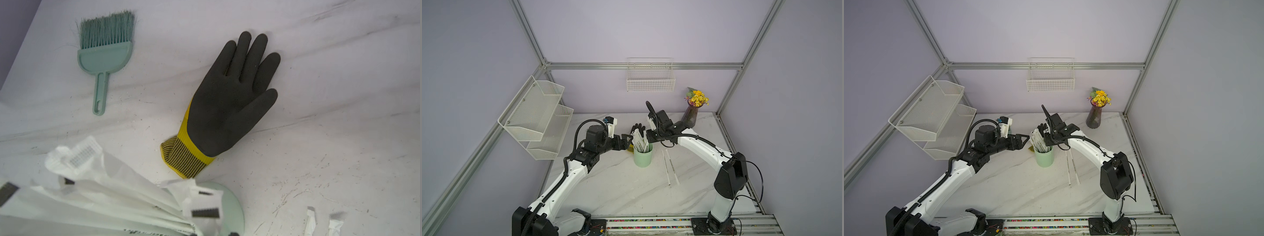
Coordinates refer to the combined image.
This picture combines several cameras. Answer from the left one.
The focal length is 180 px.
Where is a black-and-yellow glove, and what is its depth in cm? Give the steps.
Pixel: (232, 96)
Opposite edges: (197, 89), (254, 125)
Size in pixels = √((254 - 197)² + (125 - 89)²) = 67 px
Real size ≈ 10.4 cm
Distance = focal length · real size / size in pixels = 180 · 10.4 / 67 = 27.9 cm
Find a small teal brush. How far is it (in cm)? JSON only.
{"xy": [105, 49], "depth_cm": 35.2}
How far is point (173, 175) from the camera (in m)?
0.291
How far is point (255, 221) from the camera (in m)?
0.255
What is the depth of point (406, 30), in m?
0.256
